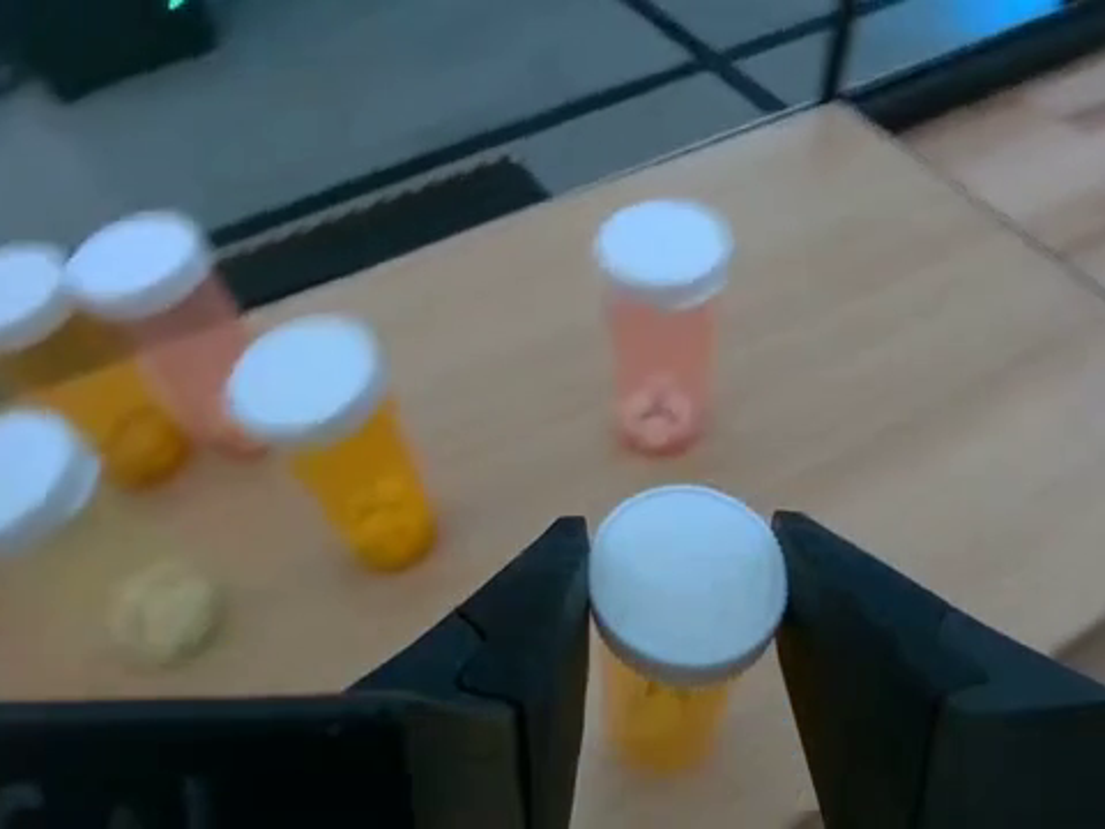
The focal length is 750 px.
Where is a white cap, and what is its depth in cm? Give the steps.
Location: (687, 576)
Edges: (688, 487), (688, 685)
Apparent size = 685 − 487 = 198 px
Real size ≈ 2.6 cm
Depth = focal length × real size ÷ apparent size = 750 × 2.6 ÷ 198 = 9.8 cm
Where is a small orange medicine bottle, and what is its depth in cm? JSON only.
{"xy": [309, 401], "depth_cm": 12.9}
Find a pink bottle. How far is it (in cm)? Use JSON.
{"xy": [661, 245], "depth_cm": 15.2}
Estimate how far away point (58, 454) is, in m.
0.125
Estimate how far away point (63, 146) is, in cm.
195.5
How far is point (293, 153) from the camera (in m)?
1.865
